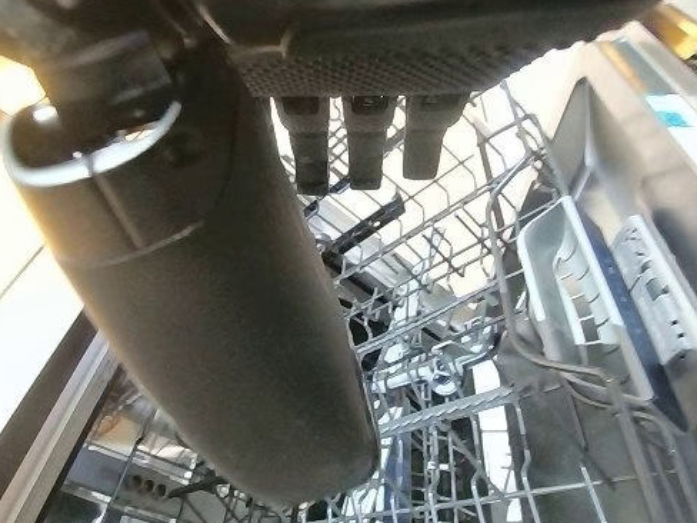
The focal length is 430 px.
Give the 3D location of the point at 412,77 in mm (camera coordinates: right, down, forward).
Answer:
(10, -29, 70)

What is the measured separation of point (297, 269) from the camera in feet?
0.24

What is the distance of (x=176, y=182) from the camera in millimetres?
49

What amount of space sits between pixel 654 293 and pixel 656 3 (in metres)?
0.32

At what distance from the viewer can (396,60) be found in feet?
0.21

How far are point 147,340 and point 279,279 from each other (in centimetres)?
2.2

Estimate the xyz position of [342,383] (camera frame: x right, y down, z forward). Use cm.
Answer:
(-0.1, 2.5, 8.7)

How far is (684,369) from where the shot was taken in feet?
0.92

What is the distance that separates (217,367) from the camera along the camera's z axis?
7.1 centimetres

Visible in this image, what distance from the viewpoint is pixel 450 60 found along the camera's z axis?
0.209ft

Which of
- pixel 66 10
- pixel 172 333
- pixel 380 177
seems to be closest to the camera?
pixel 66 10

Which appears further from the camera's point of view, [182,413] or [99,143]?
[182,413]

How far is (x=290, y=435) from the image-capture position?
85mm

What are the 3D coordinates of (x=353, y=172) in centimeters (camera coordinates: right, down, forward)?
(0.2, -3.5, 17.2)

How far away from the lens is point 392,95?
77 mm

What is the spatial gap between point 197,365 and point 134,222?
0.096 feet

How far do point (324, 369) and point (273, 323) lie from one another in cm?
1.7

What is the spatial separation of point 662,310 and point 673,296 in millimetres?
12

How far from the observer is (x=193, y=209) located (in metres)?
0.05

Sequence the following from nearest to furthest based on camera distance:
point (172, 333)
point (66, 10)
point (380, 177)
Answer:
point (66, 10) → point (172, 333) → point (380, 177)

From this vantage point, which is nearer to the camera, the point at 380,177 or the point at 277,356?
the point at 277,356

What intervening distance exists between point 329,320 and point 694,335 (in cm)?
30.1
